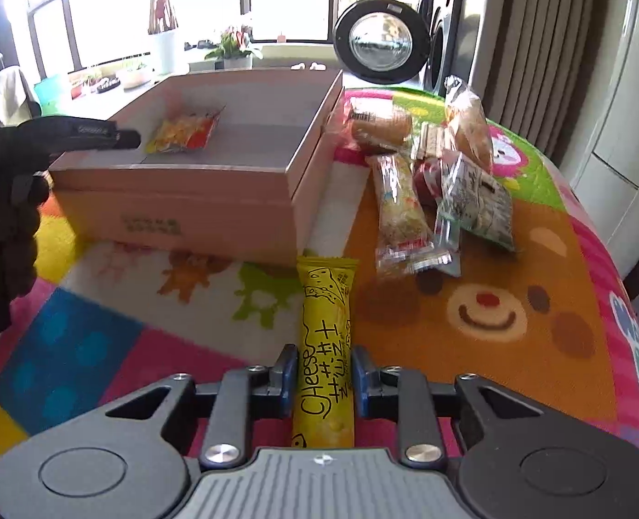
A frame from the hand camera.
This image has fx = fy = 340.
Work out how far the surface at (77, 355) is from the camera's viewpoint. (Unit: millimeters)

168 millimeters.

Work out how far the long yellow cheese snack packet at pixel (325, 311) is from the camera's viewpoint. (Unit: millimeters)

136 millimeters.

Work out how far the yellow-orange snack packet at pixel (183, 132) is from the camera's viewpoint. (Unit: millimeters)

309 millimeters.

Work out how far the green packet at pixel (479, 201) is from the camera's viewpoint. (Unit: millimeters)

219 millimeters.

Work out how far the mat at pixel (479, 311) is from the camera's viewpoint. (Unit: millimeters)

193 millimeters.

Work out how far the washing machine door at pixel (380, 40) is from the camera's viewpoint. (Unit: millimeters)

1495 millimeters.

